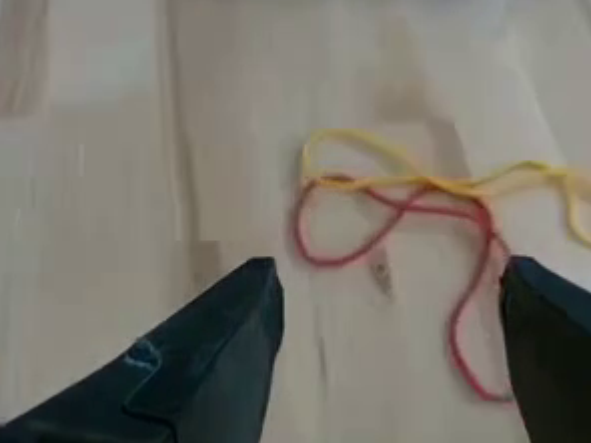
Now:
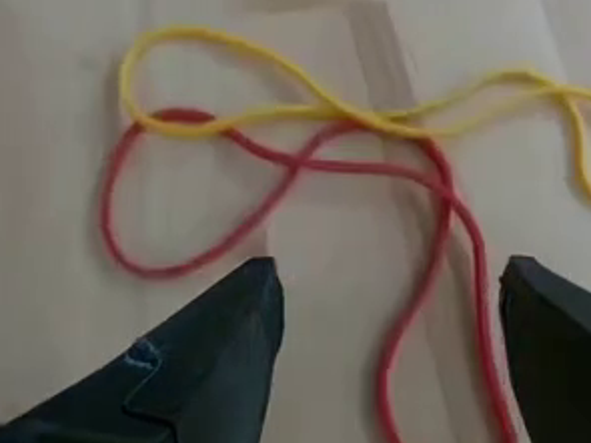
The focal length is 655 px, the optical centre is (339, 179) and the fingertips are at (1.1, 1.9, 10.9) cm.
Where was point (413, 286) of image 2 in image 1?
[471, 280]
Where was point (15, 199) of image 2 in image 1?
[247, 220]
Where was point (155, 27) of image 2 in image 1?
[320, 128]
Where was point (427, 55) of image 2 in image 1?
[478, 151]
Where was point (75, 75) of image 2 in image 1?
[277, 152]
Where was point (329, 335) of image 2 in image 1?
[422, 303]
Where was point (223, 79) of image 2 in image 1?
[360, 159]
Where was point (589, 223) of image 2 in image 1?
[577, 252]
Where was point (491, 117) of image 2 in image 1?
[516, 187]
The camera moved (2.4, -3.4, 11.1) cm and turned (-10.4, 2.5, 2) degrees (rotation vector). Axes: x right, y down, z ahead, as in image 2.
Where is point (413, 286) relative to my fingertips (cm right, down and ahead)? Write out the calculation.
Same point in image 1: (471, 280)
Lens distortion: small
Corrected for the turn = (471, 280) rotated by (10.4, -2.5, -2) degrees = (442, 156)
Shift in y = 156 - 286 = -130 px
Pixels from centre = 156 - 179 = -23 px
Depth = (focal length * move down - pixels from centre * move ahead) / shift = (655 * (-3.4) - (-23) * 11.1) / (-130) = (-2227 - (-255.3)) / (-130) = -1971.7 / (-130) = 15.2 cm
Right of the camera = (x - centre x) * depth / focal length = (413 - 339) * 15.2 / 655 = 1.7 cm
Down from the camera = (y - centre y) * depth / focal length = (286 - 179) * 15.2 / 655 = 2.5 cm
From the fingertips = (right, down, depth) - fingertips = (1.7, 2.5, 15.2) - (1.1, 1.9, 10.9) = (0.6, 0.6, 4.3) cm
If I closed now, would that point be between the fingertips? no
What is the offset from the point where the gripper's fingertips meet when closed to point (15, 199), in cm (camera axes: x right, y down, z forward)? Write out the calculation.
Same point in image 1: (247, 220)
Lens distortion: small
Corrected for the turn = (247, 220) rotated by (10.4, -2.5, -2) degrees = (216, 104)
Shift in x = 216 - 15 = 201 px
Pixels from centre = 216 - 339 = -123 px
Depth = (focal length * move right - pixels from centre * move ahead) / shift = (655 * 2.4 - (-123) * 11.1) / 201 = (1572 - (-1365.3)) / 201 = 2937.3 / 201 = 14.6 cm
Right of the camera = (x - centre x) * depth / focal length = (15 - 339) * 14.6 / 655 = -7.2 cm
Down from the camera = (y - centre y) * depth / focal length = (199 - 179) * 14.6 / 655 = 0.4 cm
From the fingertips = (right, down, depth) - fingertips = (-7.2, 0.4, 14.6) - (1.1, 1.9, 10.9) = (-8.3, -1.5, 3.7) cm
If I closed now, would that point be between the fingertips? no
